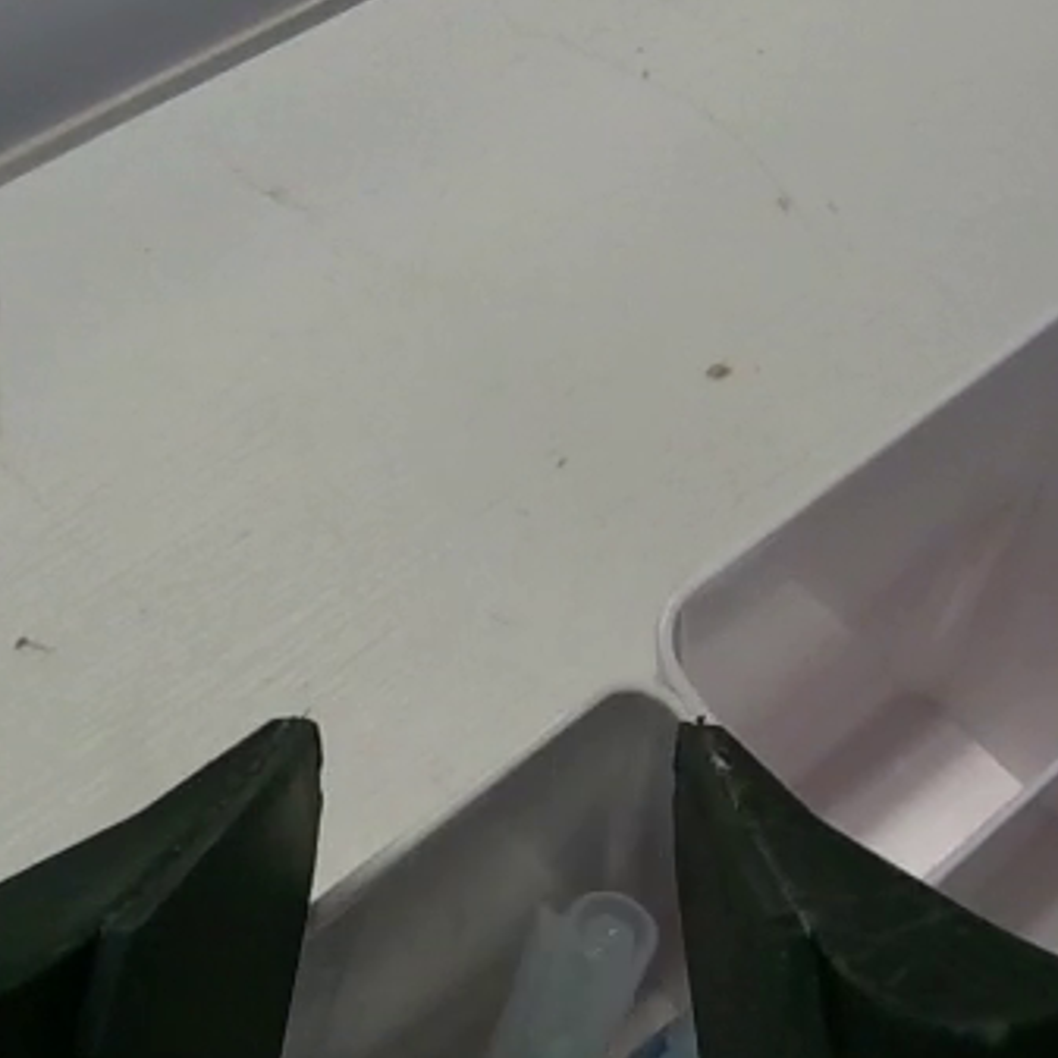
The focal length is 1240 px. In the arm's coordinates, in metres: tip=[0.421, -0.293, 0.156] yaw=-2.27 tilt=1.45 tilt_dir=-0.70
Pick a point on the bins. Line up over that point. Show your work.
Bins: pixel (937, 632)
Spot straight below the gripper: (498, 808)
Gap right in the picture ≈ 0.090 m
Gap up in the picture ≈ 0.075 m
Picture right, in the arm's axes = (cos(yaw), sin(yaw)) = (cos(-2.27), sin(-2.27)) = (-0.644, -0.765)
Picture up, in the arm's axes = (-sin(yaw), cos(yaw)) = (0.765, -0.644)
Move = gap right * picture right + gap up * picture up = 0.090 * (-0.644, -0.765) + 0.075 * (0.765, -0.644) = (-0.001, -0.117) m
New position = tip + move = (0.421, -0.293) + (-0.001, -0.117) = (0.420, -0.410) m
Distance to move = sqrt((-0.001)^2 + (-0.117)^2) = 0.117 m
Lined up before the move (within 0.02 m)? 0.117 >= 0.02, so no
